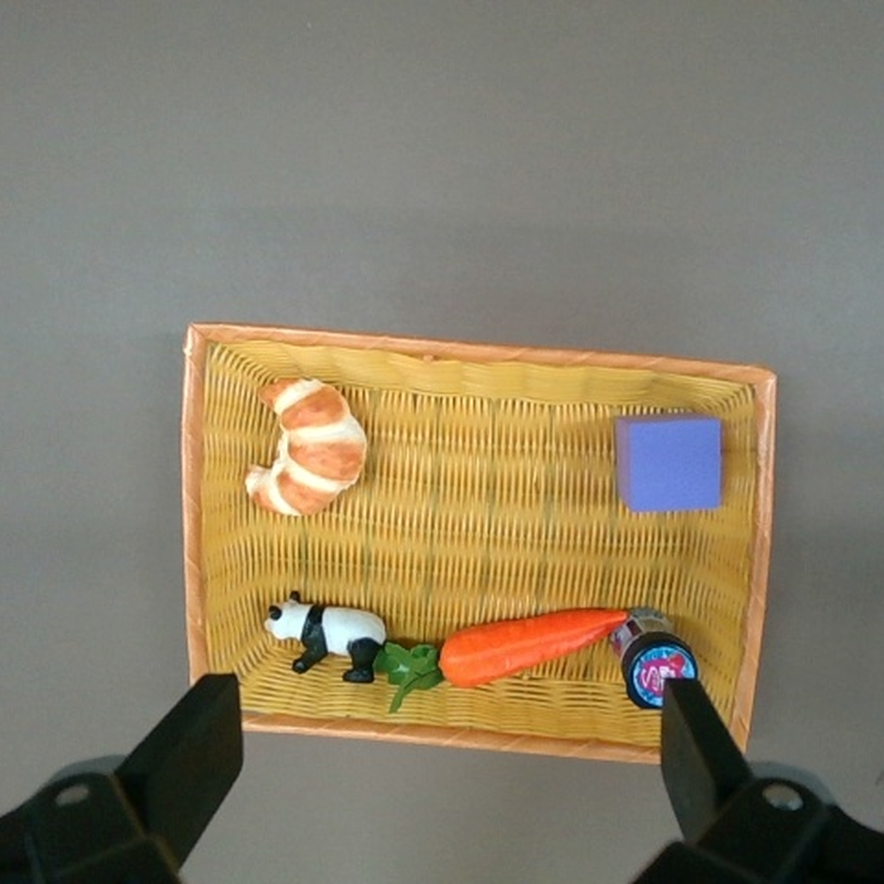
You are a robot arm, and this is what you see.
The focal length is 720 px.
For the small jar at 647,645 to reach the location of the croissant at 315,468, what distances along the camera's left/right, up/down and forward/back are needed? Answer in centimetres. left by 22.3 / up by 11.7 / forward by 1.6
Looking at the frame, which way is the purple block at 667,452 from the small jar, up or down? up
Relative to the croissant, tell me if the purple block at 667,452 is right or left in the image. right
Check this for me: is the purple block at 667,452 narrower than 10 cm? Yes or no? Yes.
